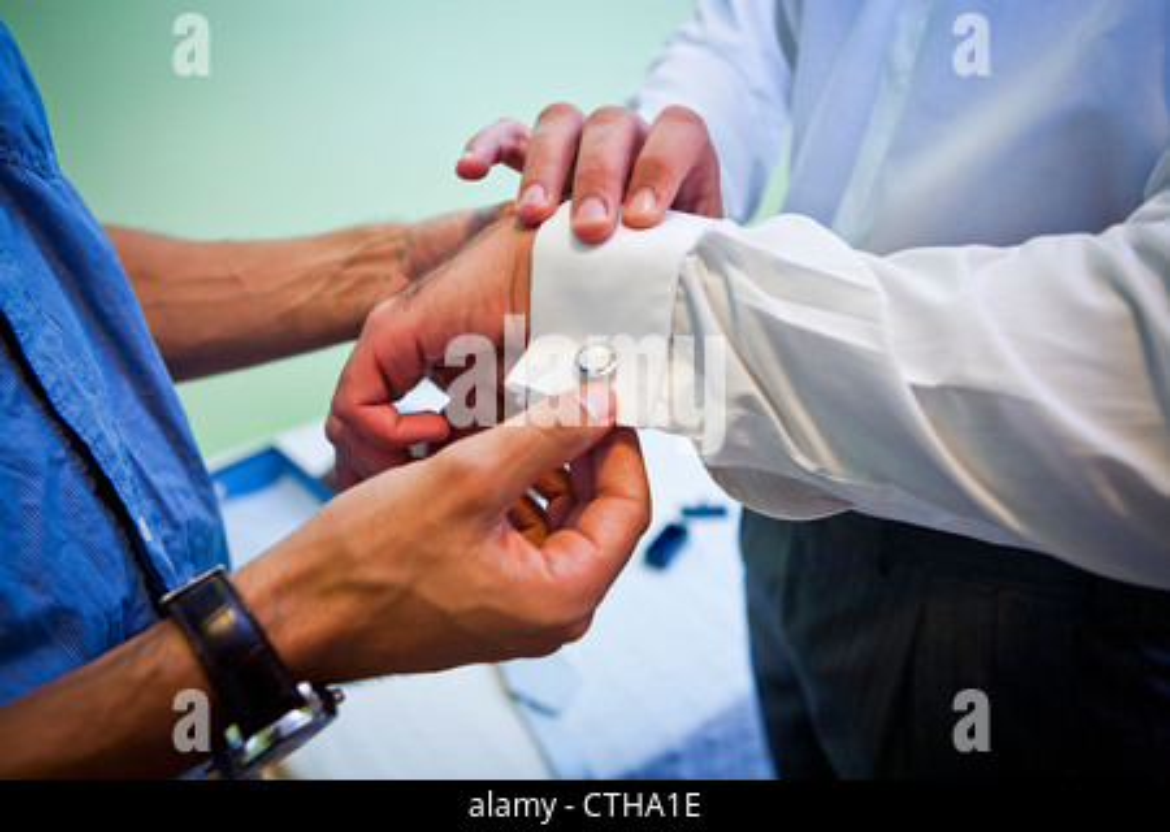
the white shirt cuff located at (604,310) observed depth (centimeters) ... 33.9
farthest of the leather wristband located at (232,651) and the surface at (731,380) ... surface at (731,380)
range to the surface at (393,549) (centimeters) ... 28.2
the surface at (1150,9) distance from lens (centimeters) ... 29.4
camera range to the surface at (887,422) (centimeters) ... 27.8
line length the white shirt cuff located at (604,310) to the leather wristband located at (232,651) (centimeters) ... 20.7
